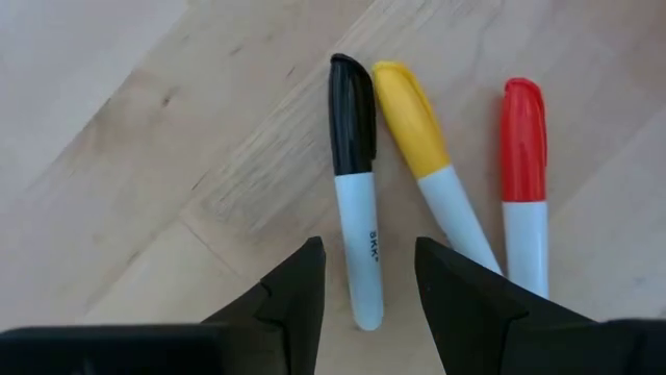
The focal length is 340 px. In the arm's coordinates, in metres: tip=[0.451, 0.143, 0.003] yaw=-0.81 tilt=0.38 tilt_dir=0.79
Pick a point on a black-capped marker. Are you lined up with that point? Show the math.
Black-capped marker: pixel (355, 188)
Where the gripper would land: (367, 249)
Offset right in the picture ≈ -0.003 m
Offset up in the picture ≈ 0.020 m
Picture right, in the arm's axes = (cos(yaw), sin(yaw)) = (cos(-0.81), sin(-0.81)) = (0.689, -0.724)
Picture up, in the arm's axes = (-sin(yaw), cos(yaw)) = (0.724, 0.689)
Move = offset right × picture right + offset up × picture up = -0.003 × (0.689, -0.724) + 0.020 × (0.724, 0.689) = (0.012, 0.016) m
Target = tip + move = (0.451, 0.143) + (0.012, 0.016) = (0.463, 0.159) m
Length of the move = √(0.012² + 0.016²) = 0.02000 m
Lined up (within 0.02 m)? 0.02000 ≥ 0.02, so no
